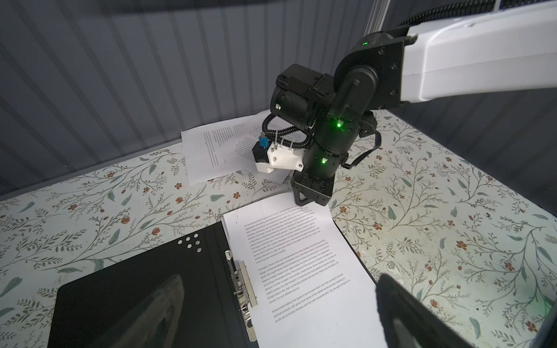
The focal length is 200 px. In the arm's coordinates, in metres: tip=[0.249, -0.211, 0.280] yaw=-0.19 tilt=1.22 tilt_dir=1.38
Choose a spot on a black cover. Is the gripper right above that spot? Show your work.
Black cover: at (135, 271)
Where the gripper would land: (274, 342)
Offset right in the image ≈ -0.244 m
Offset up in the image ≈ 0.092 m
Image right, in the arm's axes = (cos(yaw), sin(yaw)) = (cos(-0.19), sin(-0.19)) = (0.982, -0.189)
Image up, in the arm's axes = (-sin(yaw), cos(yaw)) = (0.189, 0.982)
Move = offset right × image right + offset up × image up = -0.244 × (0.982, -0.189) + 0.092 × (0.189, 0.982) = (-0.222, 0.136) m
Goal = tip + move = (0.249, -0.211) + (-0.222, 0.136) = (0.027, -0.075) m
Length of the move = √((-0.222)² + 0.136²) = 0.260 m
Lined up (within 0.02 m)? 0.260 ≥ 0.02, so no
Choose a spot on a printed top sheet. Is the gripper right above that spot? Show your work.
Printed top sheet: at (301, 256)
Where the gripper would land: (274, 342)
Offset right in the image ≈ 0.050 m
Offset up in the image ≈ 0.119 m
Image right, in the arm's axes = (cos(yaw), sin(yaw)) = (cos(-0.19), sin(-0.19)) = (0.982, -0.189)
Image up, in the arm's axes = (-sin(yaw), cos(yaw)) = (0.189, 0.982)
Move = offset right × image right + offset up × image up = 0.050 × (0.982, -0.189) + 0.119 × (0.189, 0.982) = (0.072, 0.107) m
Goal = tip + move = (0.249, -0.211) + (0.072, 0.107) = (0.321, -0.104) m
Length of the move = √(0.072² + 0.107²) = 0.129 m
Lined up (within 0.02 m)? 0.129 ≥ 0.02, so no
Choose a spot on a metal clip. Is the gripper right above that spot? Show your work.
Metal clip: at (242, 283)
Where the gripper would land: (274, 342)
Offset right in the image ≈ -0.054 m
Offset up in the image ≈ 0.073 m
Image right, in the arm's axes = (cos(yaw), sin(yaw)) = (cos(-0.19), sin(-0.19)) = (0.982, -0.189)
Image up, in the arm's axes = (-sin(yaw), cos(yaw)) = (0.189, 0.982)
Move = offset right × image right + offset up × image up = -0.054 × (0.982, -0.189) + 0.073 × (0.189, 0.982) = (-0.039, 0.082) m
Goal = tip + move = (0.249, -0.211) + (-0.039, 0.082) = (0.210, -0.129) m
Length of the move = √((-0.039)² + 0.082²) = 0.091 m
Lined up (within 0.02 m)? 0.091 ≥ 0.02, so no
